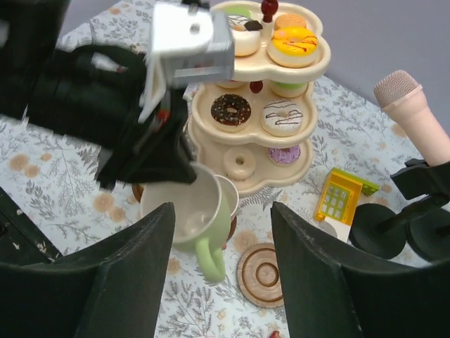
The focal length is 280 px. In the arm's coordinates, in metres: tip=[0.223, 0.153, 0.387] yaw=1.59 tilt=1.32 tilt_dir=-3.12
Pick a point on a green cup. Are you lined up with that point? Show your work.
Green cup: pixel (197, 211)
Where the gripper would land if lowered straight down: (223, 252)
Offset right in the image ≈ -0.031 m
Offset up in the image ≈ 0.051 m
Image right, in the arm's axes = (cos(yaw), sin(yaw)) = (cos(1.59), sin(1.59)) = (-0.019, 1.000)
Image up, in the arm's axes = (-sin(yaw), cos(yaw)) = (-1.000, -0.019)
Move = offset right × image right + offset up × image up = -0.031 × (-0.019, 1.000) + 0.051 × (-1.000, -0.019) = (-0.050, -0.032) m
New position = tip + move = (0.223, 0.153) + (-0.050, -0.032) = (0.173, 0.121) m
Distance to move = √((-0.050)² + (-0.032)²) = 0.059 m
Lined up (within 0.02 m)? 0.059 ≥ 0.02, so no
